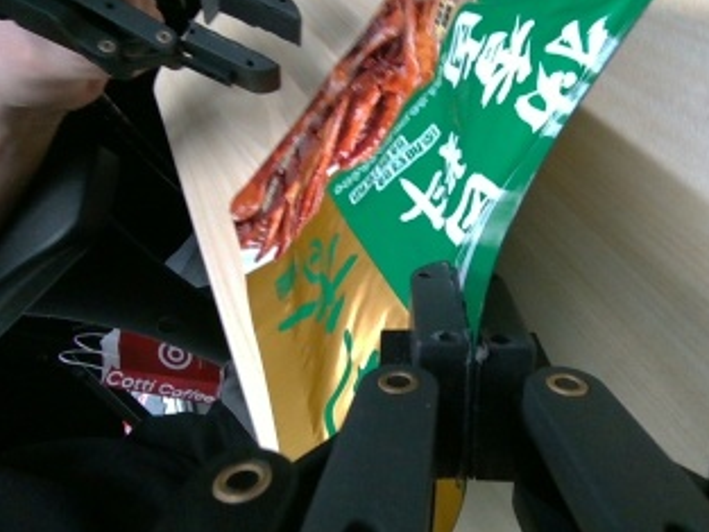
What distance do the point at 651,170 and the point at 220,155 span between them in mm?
241

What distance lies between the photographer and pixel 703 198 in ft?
0.383

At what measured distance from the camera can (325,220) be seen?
197 millimetres

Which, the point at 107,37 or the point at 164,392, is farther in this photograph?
the point at 164,392

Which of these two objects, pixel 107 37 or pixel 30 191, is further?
pixel 30 191

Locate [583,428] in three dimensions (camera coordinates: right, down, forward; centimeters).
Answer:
(2.8, 2.0, 5.8)

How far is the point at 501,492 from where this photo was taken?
0.398 ft

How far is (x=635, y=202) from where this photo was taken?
0.128 metres

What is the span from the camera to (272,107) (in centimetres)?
28.0

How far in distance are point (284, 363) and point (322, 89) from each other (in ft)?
0.434

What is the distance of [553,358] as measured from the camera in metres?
0.131

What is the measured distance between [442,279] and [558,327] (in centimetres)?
5.1

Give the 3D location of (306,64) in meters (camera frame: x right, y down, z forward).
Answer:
(-0.025, -0.109, 0.270)

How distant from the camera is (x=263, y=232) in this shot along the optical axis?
0.229 metres

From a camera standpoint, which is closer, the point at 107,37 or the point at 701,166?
the point at 701,166

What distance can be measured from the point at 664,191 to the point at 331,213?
116 mm

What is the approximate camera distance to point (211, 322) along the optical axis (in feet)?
1.596

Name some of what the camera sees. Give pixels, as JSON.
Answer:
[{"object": "snack packet", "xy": [456, 139]}]
